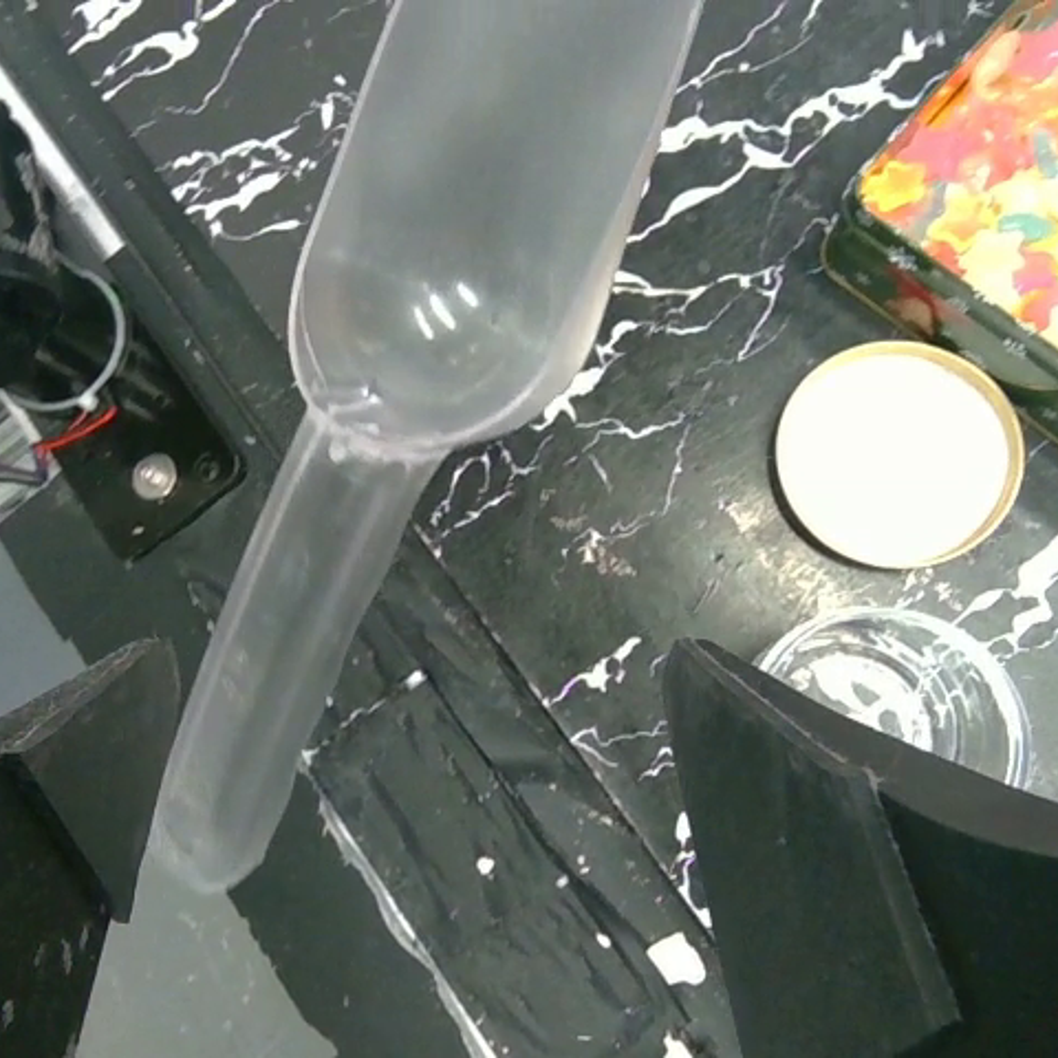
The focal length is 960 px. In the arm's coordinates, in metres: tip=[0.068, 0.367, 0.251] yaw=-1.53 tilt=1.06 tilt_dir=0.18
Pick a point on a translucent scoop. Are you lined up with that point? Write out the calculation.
Translucent scoop: at (452, 287)
Going straight down, the gripper lands at: (555, 687)
Error right in the picture ≈ 0.002 m
Error up in the picture ≈ 0.070 m
Picture right, in the arm's axes = (cos(yaw), sin(yaw)) = (cos(-1.53), sin(-1.53)) = (0.041, -0.999)
Picture up, in the arm's axes = (-sin(yaw), cos(yaw)) = (0.999, 0.041)
Move = error right × picture right + error up × picture up = 0.002 × (0.041, -0.999) + 0.070 × (0.999, 0.041) = (0.070, 0.001) m
New position = tip + move = (0.068, 0.367) + (0.070, 0.001) = (0.138, 0.368) m
Length of the move = √(0.070² + 0.001²) = 0.070 m
Lined up (within 0.02 m)? 0.070 ≥ 0.02, so no
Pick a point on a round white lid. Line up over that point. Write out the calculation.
Round white lid: at (900, 450)
Going straight down, the gripper lands at: (555, 687)
Error right in the picture ≈ 0.132 m
Error up in the picture ≈ 0.087 m
Picture right, in the arm's axes = (cos(yaw), sin(yaw)) = (cos(-1.53), sin(-1.53)) = (0.041, -0.999)
Picture up, in the arm's axes = (-sin(yaw), cos(yaw)) = (0.999, 0.041)
Move = error right × picture right + error up × picture up = 0.132 × (0.041, -0.999) + 0.087 × (0.999, 0.041) = (0.092, -0.128) m
New position = tip + move = (0.068, 0.367) + (0.092, -0.128) = (0.160, 0.239) m
Length of the move = √(0.092² + (-0.128)²) = 0.158 m
Lined up before moving (within 0.02 m)? 0.158 ≥ 0.02, so no
